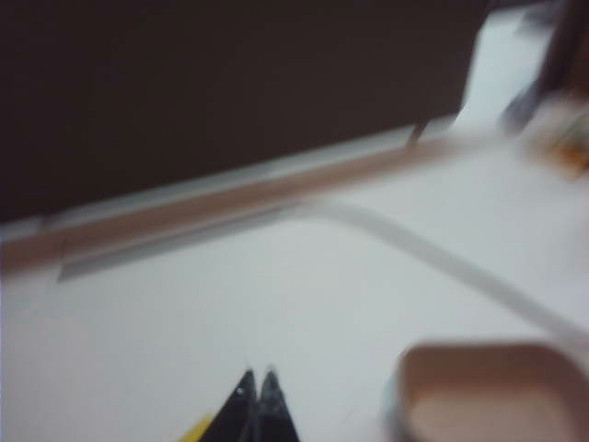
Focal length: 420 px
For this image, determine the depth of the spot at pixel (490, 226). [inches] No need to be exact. Depth: 25 in.
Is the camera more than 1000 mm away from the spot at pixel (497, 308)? Nope
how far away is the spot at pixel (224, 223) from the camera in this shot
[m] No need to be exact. It's 0.69 m away.
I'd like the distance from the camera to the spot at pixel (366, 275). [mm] Estimated at 575 mm.
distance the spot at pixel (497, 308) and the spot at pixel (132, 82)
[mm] About 588 mm apart.
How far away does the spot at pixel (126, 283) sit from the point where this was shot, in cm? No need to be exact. It's 59 cm away.
